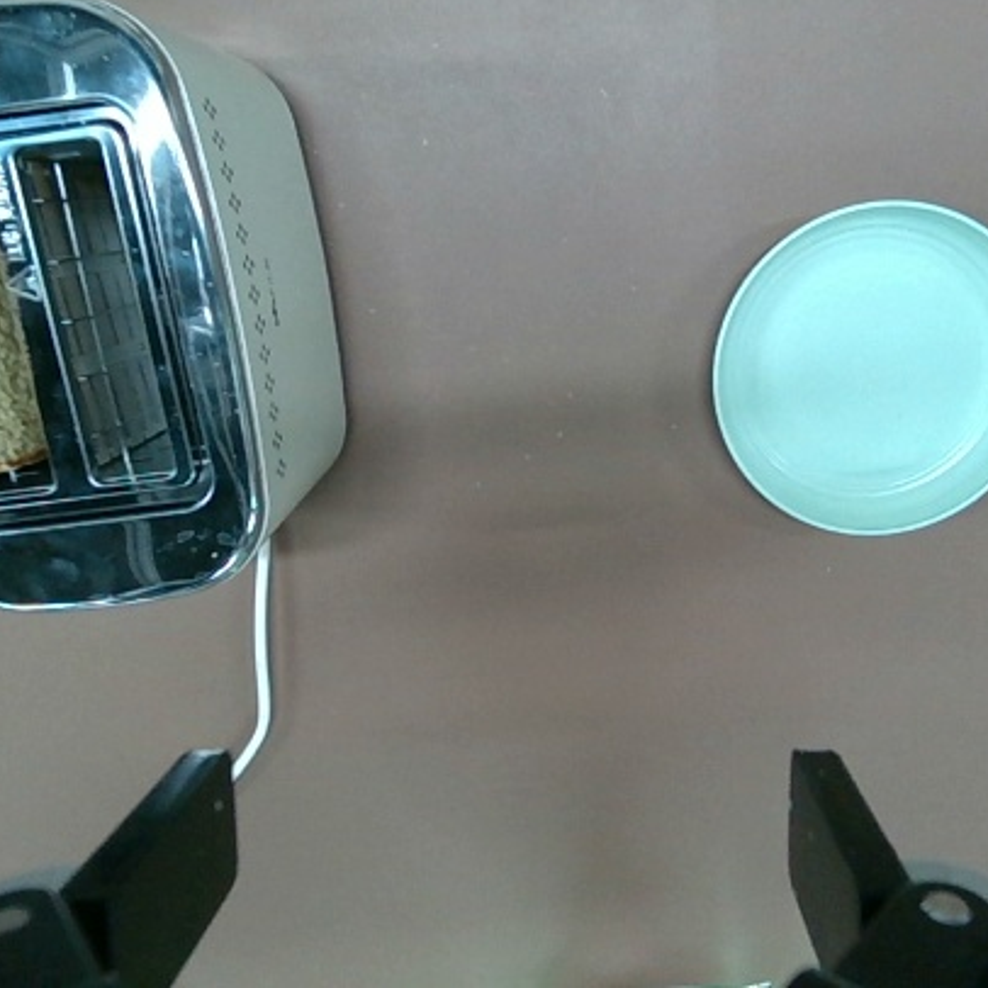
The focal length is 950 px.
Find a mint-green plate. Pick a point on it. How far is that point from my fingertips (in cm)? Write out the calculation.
Where the fingertips would meet: pixel (515, 770), depth ≈ 16.4 cm
Mint-green plate: pixel (884, 354), depth ≈ 56.6 cm
Ahead = object depth - fingertip depth = 56.6 - 16.4 = 40.2 cm
Right of the fingertips ≈ 19.7 cm
Down from the fingertips ≈ -9.8 cm
Distance = sqrt(ahead^2 + right^2 + down^2) = sqrt(40.2^2 + 19.7^2 + (-9.8)^2) = 45.8 cm
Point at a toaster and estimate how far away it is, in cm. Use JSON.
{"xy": [132, 166], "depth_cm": 36.3}
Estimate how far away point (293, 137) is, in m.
0.514
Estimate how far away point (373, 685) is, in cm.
61.5
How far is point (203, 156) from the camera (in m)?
0.375
